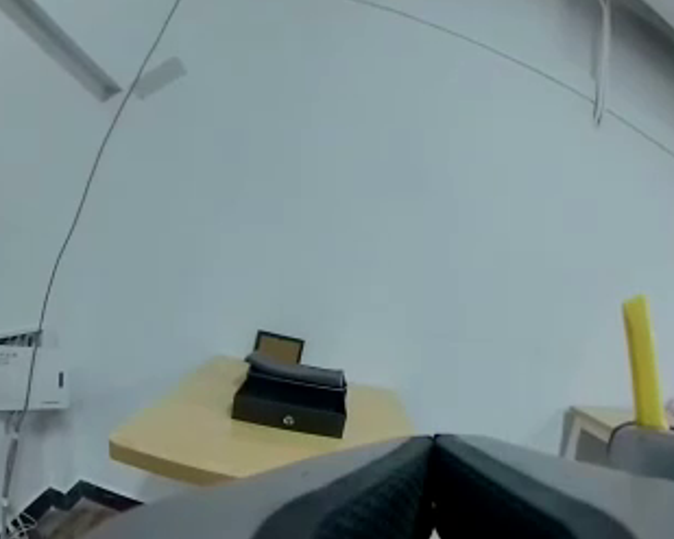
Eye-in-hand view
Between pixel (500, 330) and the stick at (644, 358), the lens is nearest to the stick at (644, 358).
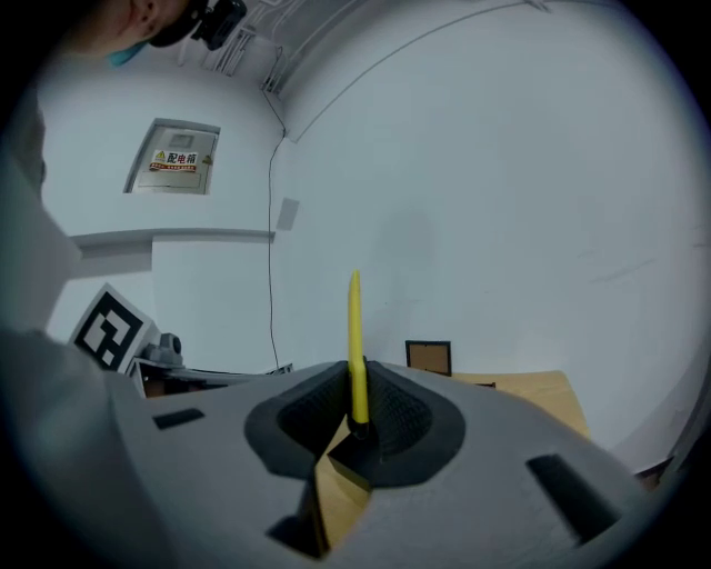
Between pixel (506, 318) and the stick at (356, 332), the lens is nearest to the stick at (356, 332).
